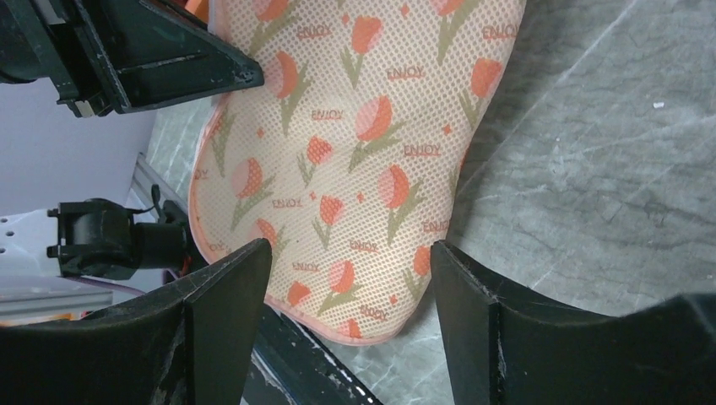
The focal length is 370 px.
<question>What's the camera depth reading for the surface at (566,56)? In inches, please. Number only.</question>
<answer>8.5</answer>
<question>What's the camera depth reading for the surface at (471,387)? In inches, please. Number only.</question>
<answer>3.7</answer>
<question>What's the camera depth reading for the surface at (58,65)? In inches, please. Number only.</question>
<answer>7.3</answer>
